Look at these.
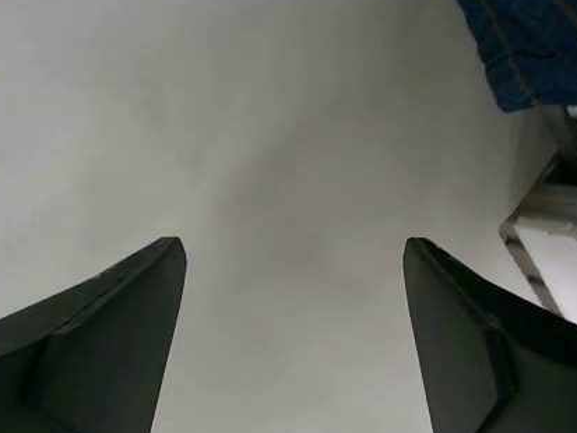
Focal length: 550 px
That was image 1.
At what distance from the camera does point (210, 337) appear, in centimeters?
About 18.4 cm.

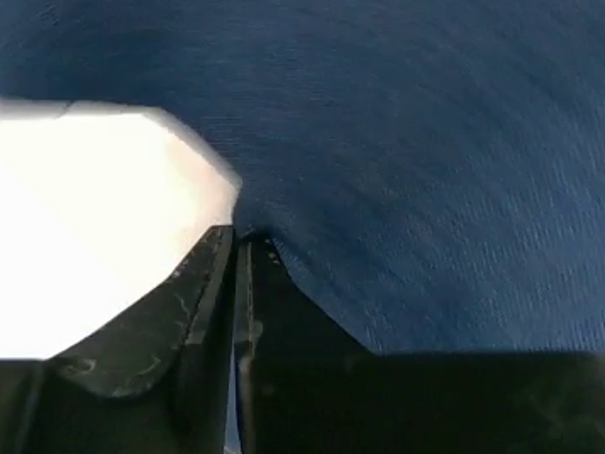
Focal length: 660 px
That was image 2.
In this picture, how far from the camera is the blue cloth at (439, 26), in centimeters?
About 11.3 cm.

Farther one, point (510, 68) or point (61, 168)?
Point (61, 168).

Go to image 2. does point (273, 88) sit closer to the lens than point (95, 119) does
Yes.

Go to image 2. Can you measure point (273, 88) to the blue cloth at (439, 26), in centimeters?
About 3.2 cm.

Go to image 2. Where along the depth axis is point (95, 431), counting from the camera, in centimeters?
About 4.4 cm.

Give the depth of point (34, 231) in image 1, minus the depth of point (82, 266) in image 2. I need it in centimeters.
-2.4 cm.

